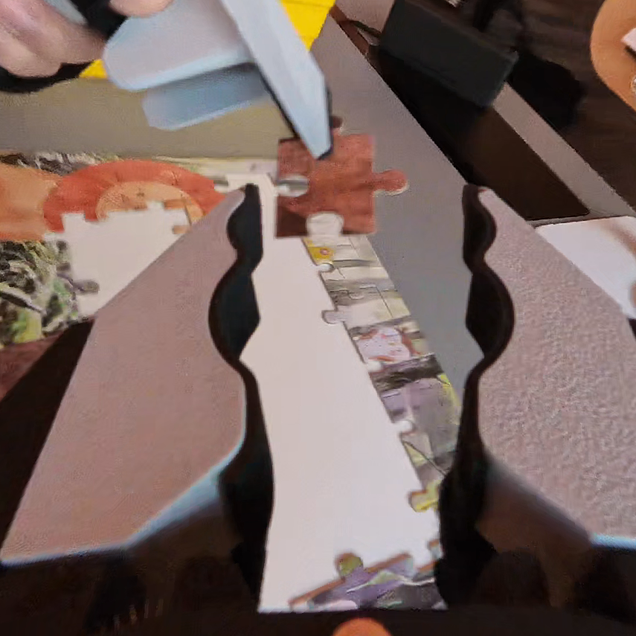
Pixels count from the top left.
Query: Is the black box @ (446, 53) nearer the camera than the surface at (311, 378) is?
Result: No.
